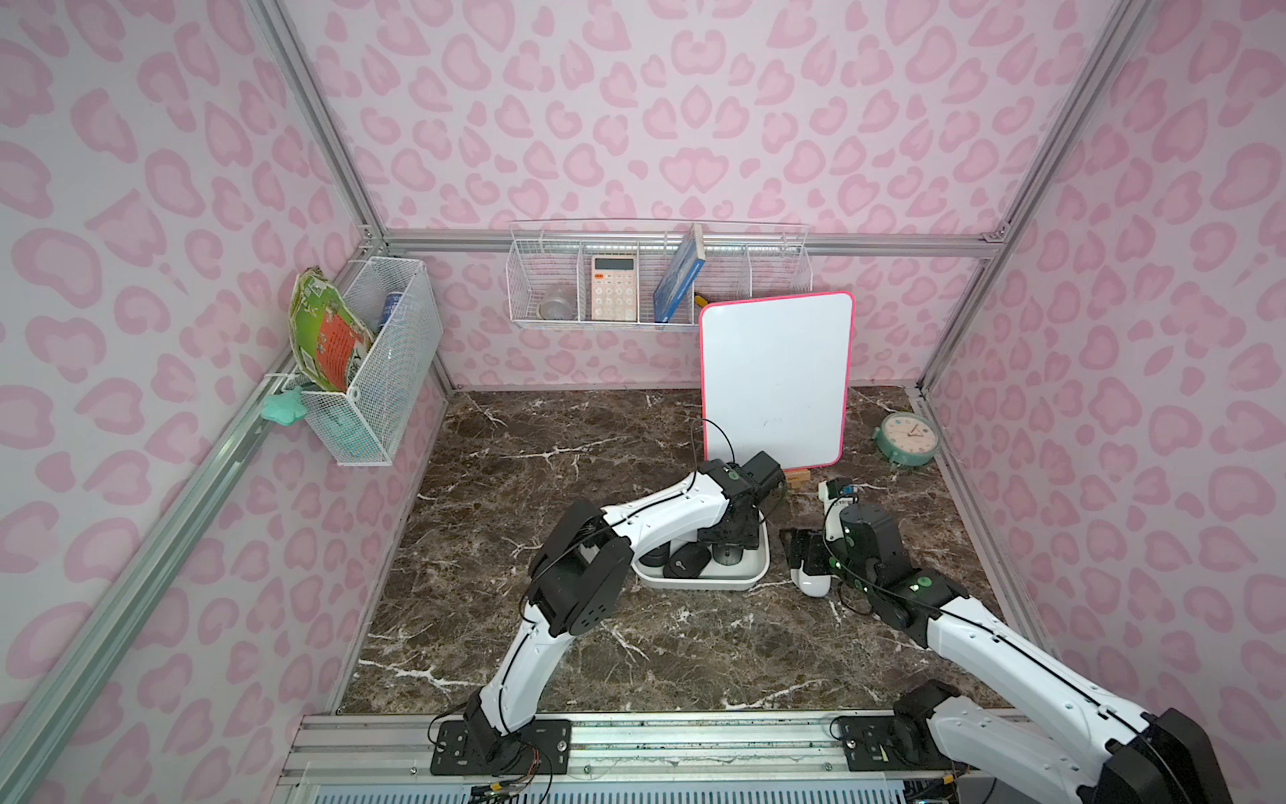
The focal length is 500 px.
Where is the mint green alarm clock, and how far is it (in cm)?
(905, 439), 109.0 cm
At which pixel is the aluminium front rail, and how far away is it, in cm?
(399, 749), 76.6 cm
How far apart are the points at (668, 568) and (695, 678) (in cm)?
18.4
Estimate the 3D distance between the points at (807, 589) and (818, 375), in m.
0.39
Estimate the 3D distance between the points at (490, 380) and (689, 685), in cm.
84.9
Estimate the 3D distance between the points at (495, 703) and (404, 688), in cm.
28.7
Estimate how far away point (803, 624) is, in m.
0.87
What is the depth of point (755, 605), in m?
0.89
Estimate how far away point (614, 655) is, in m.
0.84
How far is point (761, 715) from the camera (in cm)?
78.1
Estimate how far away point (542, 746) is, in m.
0.75
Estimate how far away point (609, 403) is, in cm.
121.0
